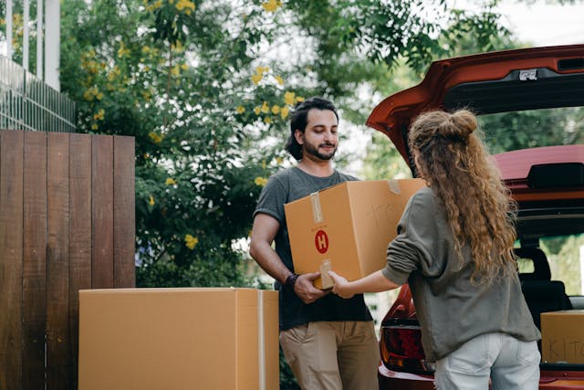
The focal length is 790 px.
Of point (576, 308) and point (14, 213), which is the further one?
point (576, 308)

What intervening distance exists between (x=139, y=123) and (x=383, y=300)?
13.5 metres

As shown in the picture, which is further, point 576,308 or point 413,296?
point 576,308

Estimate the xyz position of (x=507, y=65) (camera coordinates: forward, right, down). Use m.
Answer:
(3.22, 0.87, -0.52)

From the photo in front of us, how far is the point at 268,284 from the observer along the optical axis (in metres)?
6.98

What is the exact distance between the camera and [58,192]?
11.8 feet

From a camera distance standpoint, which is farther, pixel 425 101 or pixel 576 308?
pixel 576 308

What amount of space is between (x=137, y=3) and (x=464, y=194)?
17.1ft

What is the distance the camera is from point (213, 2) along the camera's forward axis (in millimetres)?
7336

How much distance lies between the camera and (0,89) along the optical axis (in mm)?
4762

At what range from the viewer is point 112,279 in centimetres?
365

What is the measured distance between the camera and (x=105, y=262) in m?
3.64

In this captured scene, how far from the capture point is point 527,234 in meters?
4.61

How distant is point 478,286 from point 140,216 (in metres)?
3.72

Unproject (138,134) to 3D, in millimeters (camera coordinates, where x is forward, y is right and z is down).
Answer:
(6242, -1208, -473)

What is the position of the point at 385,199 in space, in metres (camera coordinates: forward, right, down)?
(3.08, 0.36, 0.02)

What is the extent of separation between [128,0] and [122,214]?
4.08 meters

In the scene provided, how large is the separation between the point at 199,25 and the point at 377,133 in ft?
18.0

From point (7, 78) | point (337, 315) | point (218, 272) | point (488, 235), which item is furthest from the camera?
point (218, 272)

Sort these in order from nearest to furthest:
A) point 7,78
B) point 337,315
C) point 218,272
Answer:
point 337,315 < point 7,78 < point 218,272

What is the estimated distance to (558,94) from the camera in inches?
138

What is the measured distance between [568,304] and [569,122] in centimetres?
119

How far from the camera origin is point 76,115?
21.1 ft
